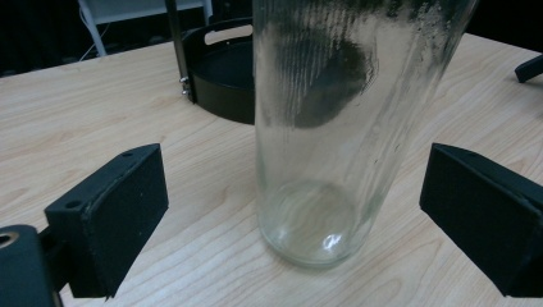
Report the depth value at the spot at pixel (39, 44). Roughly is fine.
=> Approx. 168 centimetres
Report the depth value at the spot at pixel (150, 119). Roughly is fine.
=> Approx. 30 centimetres
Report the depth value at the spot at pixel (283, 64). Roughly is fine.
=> Approx. 10 centimetres
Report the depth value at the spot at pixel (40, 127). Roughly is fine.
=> Approx. 29 centimetres
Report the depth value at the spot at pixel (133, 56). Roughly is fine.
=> Approx. 43 centimetres
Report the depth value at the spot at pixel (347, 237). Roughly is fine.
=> Approx. 16 centimetres
